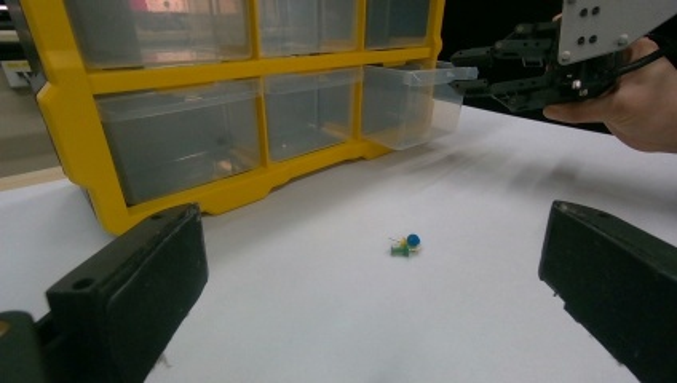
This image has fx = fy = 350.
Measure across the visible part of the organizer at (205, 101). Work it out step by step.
Real span ≈ 27.8 cm
Opposite edges: (45, 117), (385, 117)
Apparent span = 385 - 45 = 340 px
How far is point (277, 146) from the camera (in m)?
0.33
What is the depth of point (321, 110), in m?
0.35
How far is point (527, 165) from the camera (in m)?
0.41
